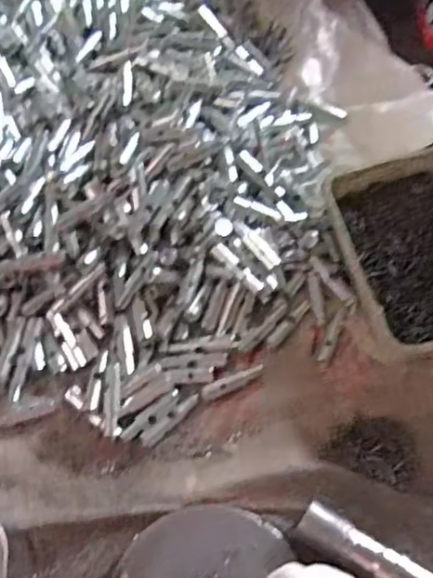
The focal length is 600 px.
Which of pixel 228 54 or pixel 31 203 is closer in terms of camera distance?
pixel 31 203

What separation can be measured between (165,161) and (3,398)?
0.226 metres

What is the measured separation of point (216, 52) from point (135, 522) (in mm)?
434

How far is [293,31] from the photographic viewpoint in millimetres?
667

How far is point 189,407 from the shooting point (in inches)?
17.38

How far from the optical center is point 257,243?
1.589 feet

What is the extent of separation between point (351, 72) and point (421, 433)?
1.206ft

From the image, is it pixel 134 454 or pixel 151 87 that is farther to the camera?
pixel 151 87

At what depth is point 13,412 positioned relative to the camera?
434 millimetres

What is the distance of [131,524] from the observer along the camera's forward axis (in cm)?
39.6

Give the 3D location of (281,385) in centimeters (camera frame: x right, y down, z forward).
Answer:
(5.0, 7.4, 46.4)

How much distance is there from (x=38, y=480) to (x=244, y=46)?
1.462 ft

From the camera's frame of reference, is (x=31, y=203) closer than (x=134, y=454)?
No

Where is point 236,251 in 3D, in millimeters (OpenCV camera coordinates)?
(16, -30, 482)

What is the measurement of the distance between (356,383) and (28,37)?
44.0cm

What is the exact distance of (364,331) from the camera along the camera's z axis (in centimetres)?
48.4

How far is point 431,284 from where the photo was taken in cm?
49.2

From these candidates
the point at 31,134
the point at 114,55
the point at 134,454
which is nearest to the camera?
the point at 134,454

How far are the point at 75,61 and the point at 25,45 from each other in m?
0.055

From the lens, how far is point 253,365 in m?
0.466

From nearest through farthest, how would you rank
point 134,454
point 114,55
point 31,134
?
point 134,454, point 31,134, point 114,55

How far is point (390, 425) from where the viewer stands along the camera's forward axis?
446 millimetres

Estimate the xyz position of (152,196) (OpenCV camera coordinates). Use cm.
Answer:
(-5.1, -7.4, 48.5)
